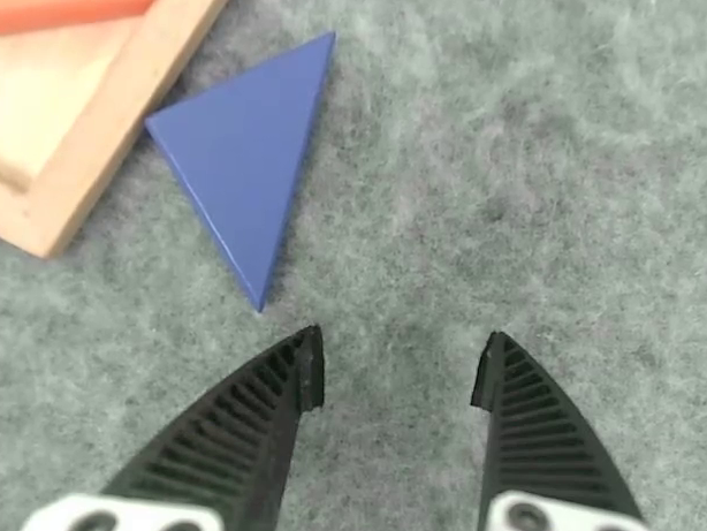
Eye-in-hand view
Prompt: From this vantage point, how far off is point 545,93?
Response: ~14.0 cm.

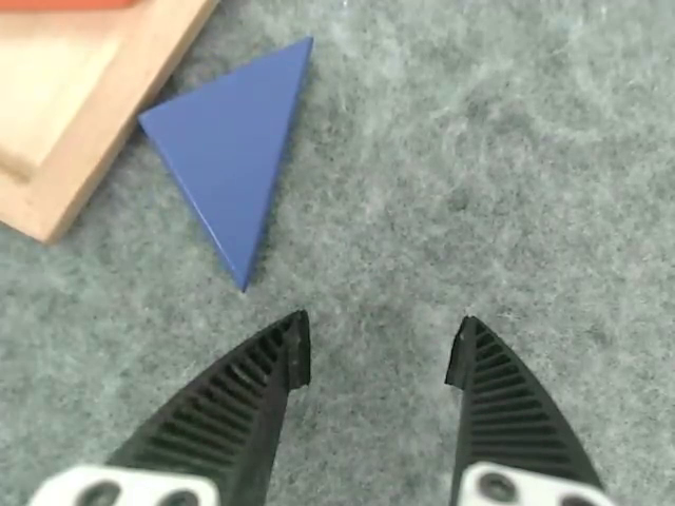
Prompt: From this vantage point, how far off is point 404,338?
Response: ~13.6 cm.

